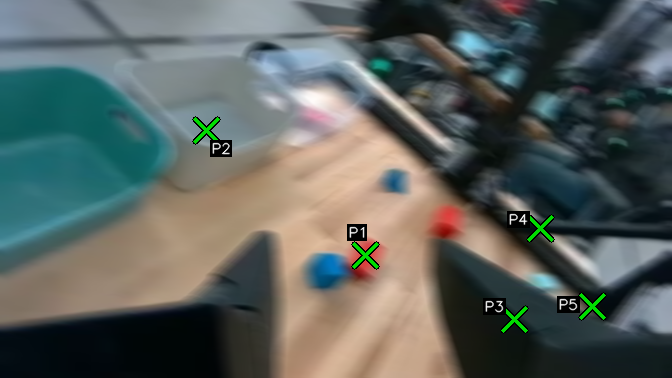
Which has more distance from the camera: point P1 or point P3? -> point P1
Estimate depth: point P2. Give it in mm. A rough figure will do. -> 518 millimeters
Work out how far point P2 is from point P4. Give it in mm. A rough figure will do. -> 630 millimeters
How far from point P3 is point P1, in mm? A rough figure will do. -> 432 millimeters
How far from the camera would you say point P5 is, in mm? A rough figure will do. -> 731 millimeters
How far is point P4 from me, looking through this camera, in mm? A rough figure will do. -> 729 millimeters
